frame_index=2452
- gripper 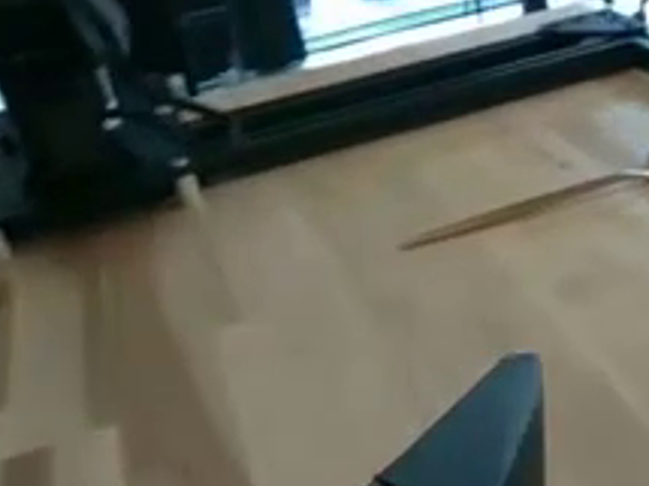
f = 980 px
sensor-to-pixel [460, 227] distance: 20.0 inches
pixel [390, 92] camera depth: 26.4 inches
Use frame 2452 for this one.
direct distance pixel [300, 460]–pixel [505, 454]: 12.1 inches
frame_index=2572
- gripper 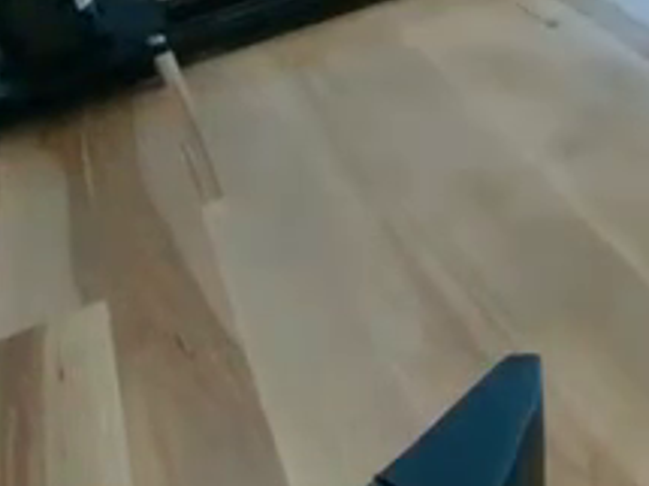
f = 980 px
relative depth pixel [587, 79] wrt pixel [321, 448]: 5.9 inches
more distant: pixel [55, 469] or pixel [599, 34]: pixel [599, 34]
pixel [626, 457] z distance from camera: 10.7 inches
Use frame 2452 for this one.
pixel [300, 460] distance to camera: 14.9 inches
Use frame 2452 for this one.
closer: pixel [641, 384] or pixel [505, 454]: pixel [505, 454]
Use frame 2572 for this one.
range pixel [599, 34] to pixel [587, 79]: 2.1 inches
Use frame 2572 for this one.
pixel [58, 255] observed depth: 18.4 inches
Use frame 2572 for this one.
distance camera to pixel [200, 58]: 24.4 inches
